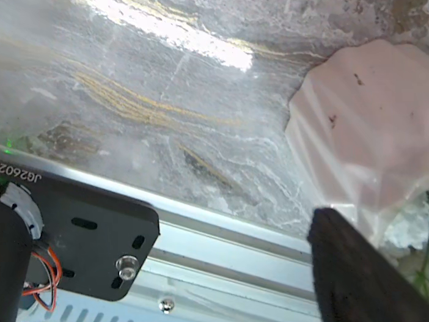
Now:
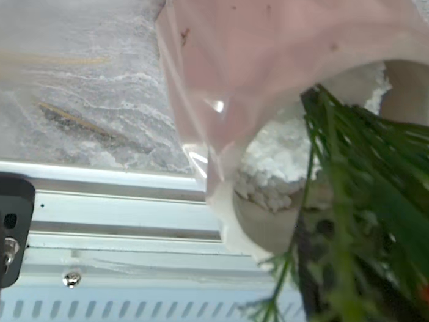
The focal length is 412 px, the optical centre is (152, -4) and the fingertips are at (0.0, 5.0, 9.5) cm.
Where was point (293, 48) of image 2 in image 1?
out of view
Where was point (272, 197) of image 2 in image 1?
[387, 257]
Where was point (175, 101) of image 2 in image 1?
[320, 168]
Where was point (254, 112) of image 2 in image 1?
[407, 188]
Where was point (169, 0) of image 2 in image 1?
[307, 87]
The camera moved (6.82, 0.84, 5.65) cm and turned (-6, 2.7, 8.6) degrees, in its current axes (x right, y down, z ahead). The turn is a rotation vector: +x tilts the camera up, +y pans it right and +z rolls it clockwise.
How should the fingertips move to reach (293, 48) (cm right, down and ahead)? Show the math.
Match in image 1: out of view, so can't triangulate
Depth by eye ≈ 10.6 cm
Right of the camera = (x − centre x) × depth ÷ focal length = (293 − 152) × 10.6 ÷ 412 = 3.6 cm
Down from the camera = (y − centre y) × depth ÷ focal length = (48 − (-4)) × 10.6 ÷ 412 = 1.3 cm
Offset = (right, down, depth) − fingertips = (3.6, 1.3, 10.6) − (0.0, 5.0, 9.5) = (3.6, -3.7, 1.1) cm
Between the fingers? no
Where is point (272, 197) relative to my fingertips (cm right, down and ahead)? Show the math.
Match in image 1: (387, 257)
Lens distortion: small
Without the rotation = (387, 257) rotated by (6, -2.7, -8.6) degrees = (381, 162)
Disparity in x = 381 − 272 = 109 px
Pixels from centre = 381 − 152 = 229 px
Depth = (focal length × move right − pixels from centre × move ahead) ÷ disparity = (412 × 6.82 − 229 × 5.65) ÷ 109 = (2809.84 − 1293.85) ÷ 109 = 1515.99 ÷ 109 = 13.9 cm
Right of the camera ≈ 4.0 cm
Down from the camera ≈ 6.4 cm
Offset = (right, down, depth) − fingertips = (4.0, 6.4, 13.9) − (0.0, 5.0, 9.5) = (4.0, 1.4, 4.4) cm
Between the fingers? no
